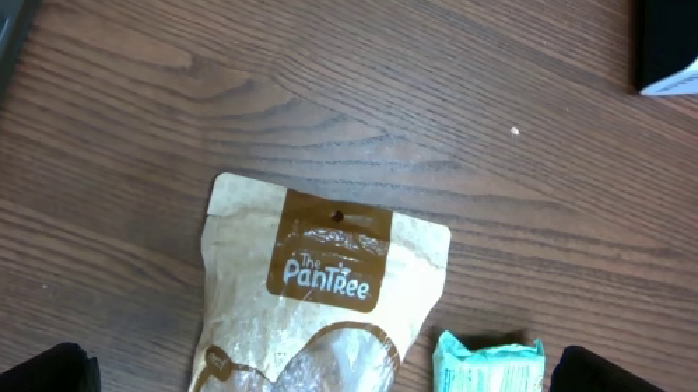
Operator: If the Pantree pouch at (326, 268) had been mistakenly moved to exactly where the packet at (487, 380) is, which way would it need to go back in the image, left or right?
Robot: left
Operator: To make more packing room between the gripper and the packet at (487, 380), which direction should the packet at (487, 380) be pushed, as seen from the camera, left or right?
Robot: right
Operator: If objects were handed over in order from the top of the image to the bottom, which of the Pantree pouch at (326, 268) or the packet at (487, 380) would be handed over first?
Robot: the Pantree pouch
